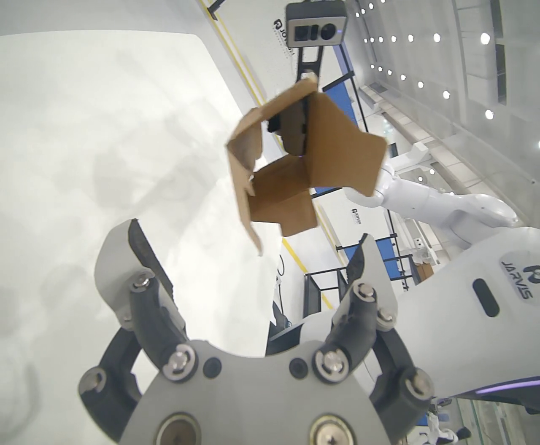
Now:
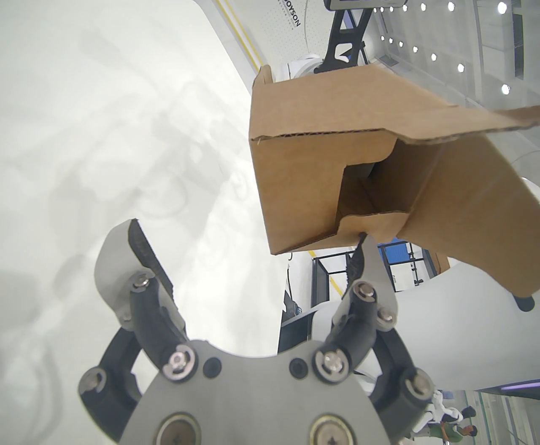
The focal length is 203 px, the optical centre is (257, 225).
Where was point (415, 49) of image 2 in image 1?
[403, 77]
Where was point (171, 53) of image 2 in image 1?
[173, 79]
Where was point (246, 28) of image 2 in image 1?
[244, 54]
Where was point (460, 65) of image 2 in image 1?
[445, 92]
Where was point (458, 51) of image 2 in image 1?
[443, 79]
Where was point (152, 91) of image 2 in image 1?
[155, 112]
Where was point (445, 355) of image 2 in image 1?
[425, 362]
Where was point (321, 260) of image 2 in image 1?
[313, 276]
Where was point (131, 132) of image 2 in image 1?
[135, 146]
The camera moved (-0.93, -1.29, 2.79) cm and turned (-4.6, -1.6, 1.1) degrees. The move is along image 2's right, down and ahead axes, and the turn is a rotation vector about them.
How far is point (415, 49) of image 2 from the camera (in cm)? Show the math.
Same point in image 1: (403, 77)
Lens distortion: too large to triangulate
Estimated depth: about 458.3 cm
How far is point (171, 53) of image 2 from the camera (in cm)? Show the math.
Same point in image 1: (173, 79)
Lens distortion: too large to triangulate
Estimated depth: about 33.3 cm
